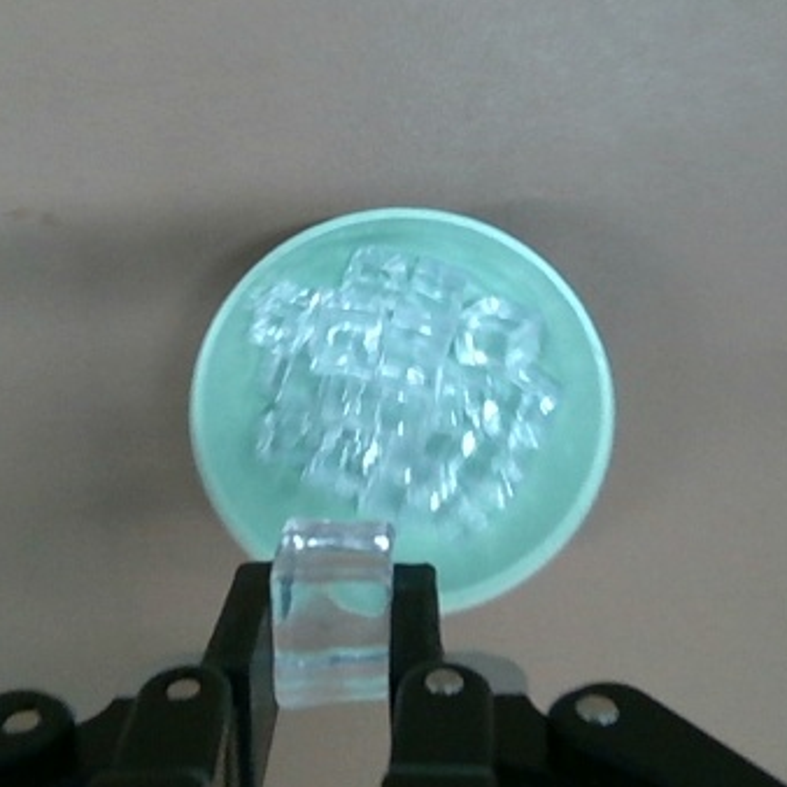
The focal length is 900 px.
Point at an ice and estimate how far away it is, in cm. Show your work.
Position in the image: (334, 566)
Edges: (331, 522), (331, 702)
Apparent size = 702 - 522 = 180 px
Real size ≈ 3.1 cm
Distance = focal length * real size / apparent size = 900 * 3.1 / 180 = 15.5 cm
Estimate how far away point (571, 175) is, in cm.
32.4
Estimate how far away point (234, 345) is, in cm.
29.5
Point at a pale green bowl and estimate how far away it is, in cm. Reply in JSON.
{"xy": [252, 492], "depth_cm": 30.6}
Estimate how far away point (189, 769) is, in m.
0.096
